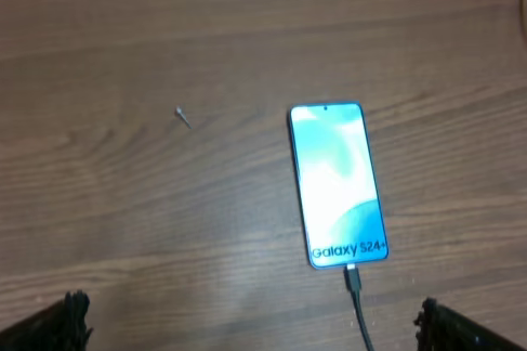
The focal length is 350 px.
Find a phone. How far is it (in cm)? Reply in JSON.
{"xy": [336, 177], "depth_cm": 33.3}
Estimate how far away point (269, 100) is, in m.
0.355
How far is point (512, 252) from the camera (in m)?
0.343
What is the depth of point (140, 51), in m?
0.353
